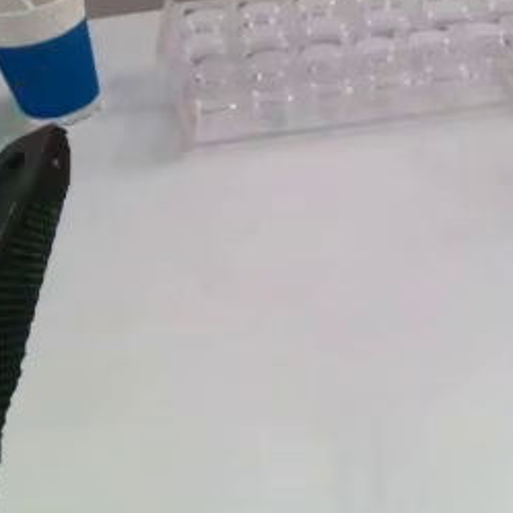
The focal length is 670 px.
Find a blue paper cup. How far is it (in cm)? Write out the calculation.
Location: (36, 40)
Endpoints: (3, 70), (88, 28)
Size in pixels = sqrt((88 - 3)**2 + (70 - 28)**2) = 95 px
Actual size ~ 6.4 cm
Distance = focal length * actual size / size in pixels = 670 * 6.4 / 95 = 45.1 cm
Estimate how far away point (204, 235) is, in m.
0.36
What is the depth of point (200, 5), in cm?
43.8
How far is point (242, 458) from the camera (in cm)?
25.7
